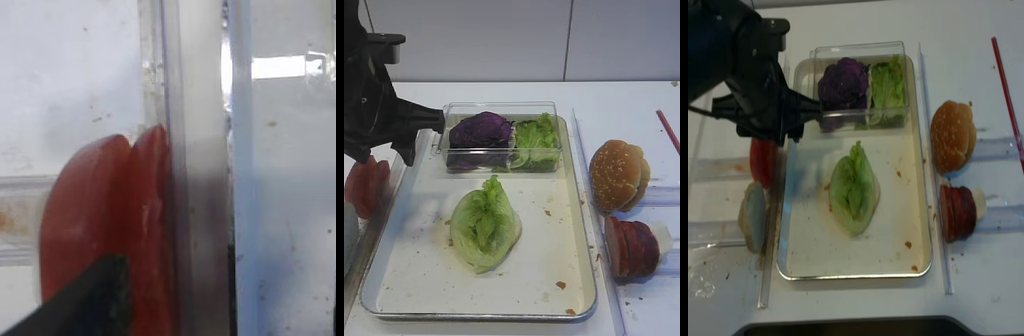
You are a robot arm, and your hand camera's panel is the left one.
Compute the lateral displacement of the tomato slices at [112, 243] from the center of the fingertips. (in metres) It comes to 0.034 m left.
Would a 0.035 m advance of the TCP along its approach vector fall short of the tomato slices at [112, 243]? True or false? False.
